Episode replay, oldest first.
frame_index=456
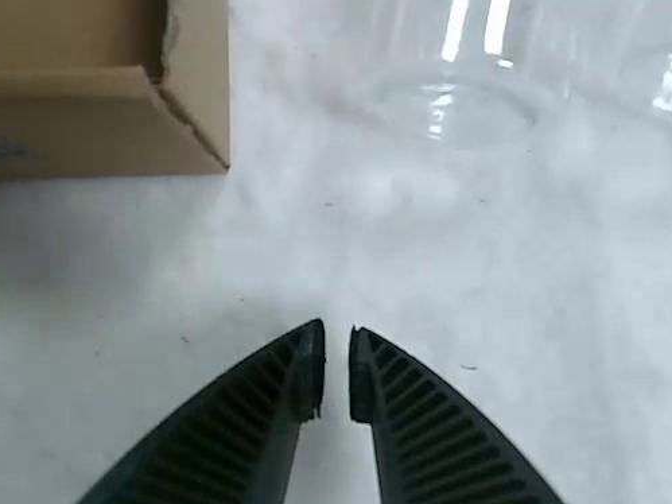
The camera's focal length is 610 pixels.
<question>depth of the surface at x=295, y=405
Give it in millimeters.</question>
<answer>123</answer>
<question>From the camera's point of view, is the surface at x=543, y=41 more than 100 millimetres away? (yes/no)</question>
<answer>Yes.</answer>
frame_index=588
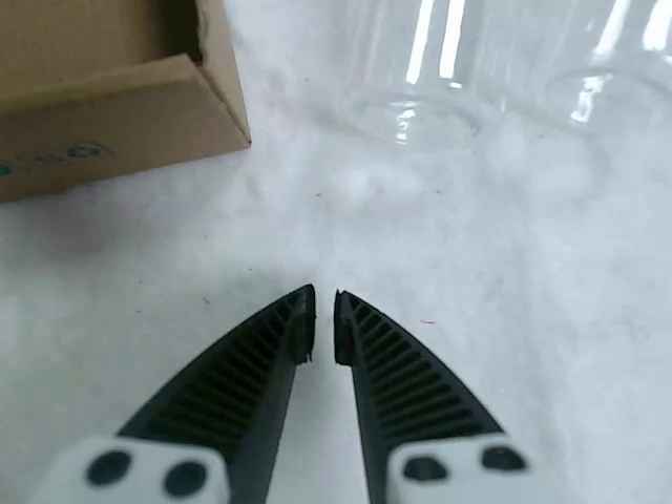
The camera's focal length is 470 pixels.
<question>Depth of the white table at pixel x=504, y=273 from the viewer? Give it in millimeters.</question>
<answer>190</answer>
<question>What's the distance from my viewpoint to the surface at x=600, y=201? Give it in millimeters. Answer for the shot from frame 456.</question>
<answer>192</answer>
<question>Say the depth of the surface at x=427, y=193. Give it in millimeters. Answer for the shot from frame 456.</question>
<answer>193</answer>
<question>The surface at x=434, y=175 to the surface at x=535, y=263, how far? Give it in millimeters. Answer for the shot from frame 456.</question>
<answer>42</answer>
